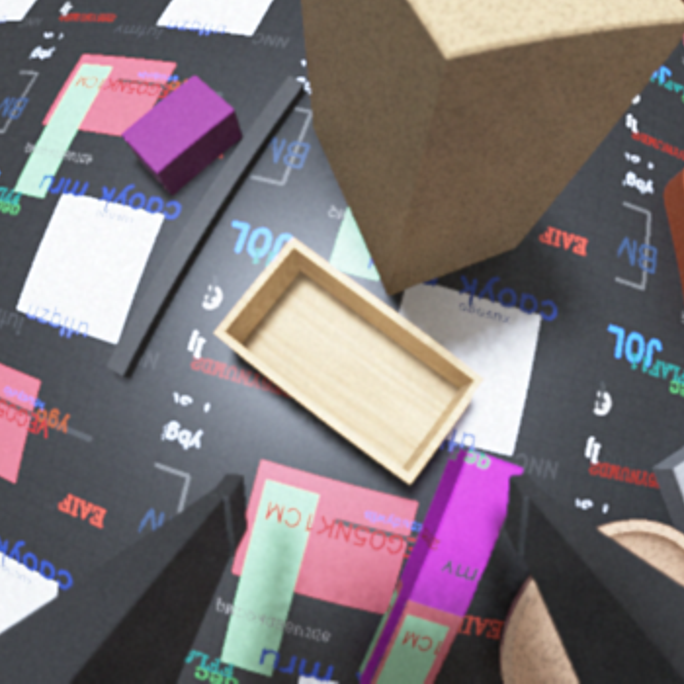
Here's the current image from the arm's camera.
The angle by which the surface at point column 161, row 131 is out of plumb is 90°.
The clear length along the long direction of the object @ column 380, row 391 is 0.09 m.
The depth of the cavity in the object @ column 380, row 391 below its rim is 0.03 m.
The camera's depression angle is 79°.
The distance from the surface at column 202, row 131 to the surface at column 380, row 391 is 0.14 m.
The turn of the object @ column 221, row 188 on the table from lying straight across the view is 63°.
